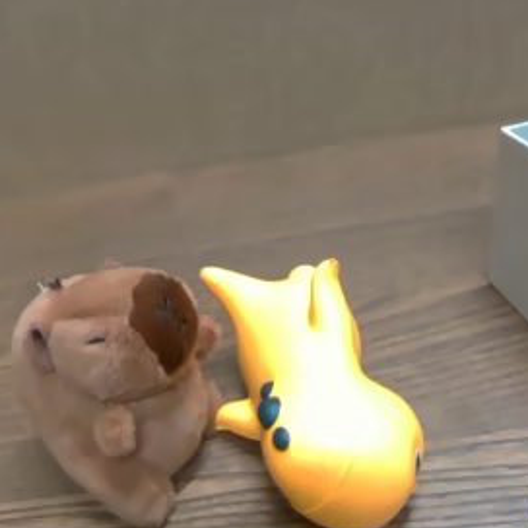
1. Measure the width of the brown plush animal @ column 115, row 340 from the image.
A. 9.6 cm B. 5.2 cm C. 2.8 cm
A.
